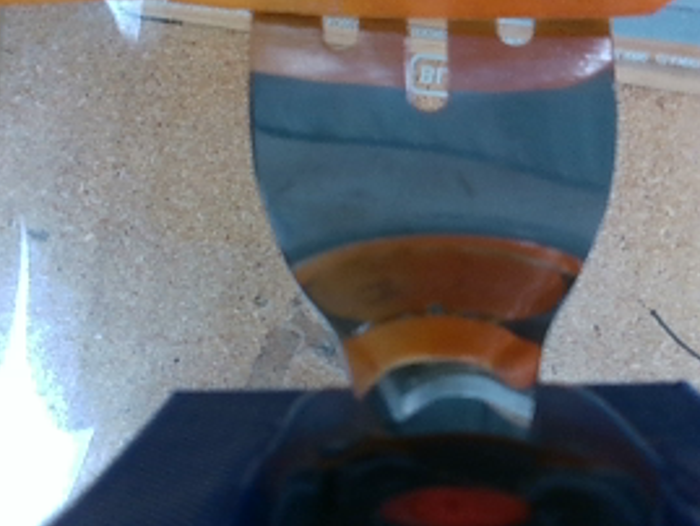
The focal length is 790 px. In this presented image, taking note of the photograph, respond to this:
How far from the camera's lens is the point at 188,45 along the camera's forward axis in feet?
0.92

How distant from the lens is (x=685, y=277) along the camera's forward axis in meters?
0.28

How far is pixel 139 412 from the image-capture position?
260mm

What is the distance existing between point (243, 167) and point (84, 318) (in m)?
0.07

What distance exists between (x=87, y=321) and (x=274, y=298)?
62mm

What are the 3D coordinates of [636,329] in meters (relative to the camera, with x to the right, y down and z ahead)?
(0.102, 0.023, 0.280)

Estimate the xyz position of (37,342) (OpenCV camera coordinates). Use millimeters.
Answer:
(-102, 26, 260)

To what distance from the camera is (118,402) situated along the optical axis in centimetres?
26.0

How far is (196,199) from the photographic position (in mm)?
272

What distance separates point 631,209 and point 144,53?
183 millimetres

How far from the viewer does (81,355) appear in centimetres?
26.1

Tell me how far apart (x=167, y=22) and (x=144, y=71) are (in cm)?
2.0

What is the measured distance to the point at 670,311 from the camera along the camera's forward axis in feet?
0.92

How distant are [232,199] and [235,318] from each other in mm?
42

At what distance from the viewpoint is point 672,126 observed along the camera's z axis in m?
0.29

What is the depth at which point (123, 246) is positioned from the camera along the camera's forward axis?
0.876ft

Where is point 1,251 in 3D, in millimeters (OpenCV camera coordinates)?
(-116, -4, 263)

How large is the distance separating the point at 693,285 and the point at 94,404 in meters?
0.21
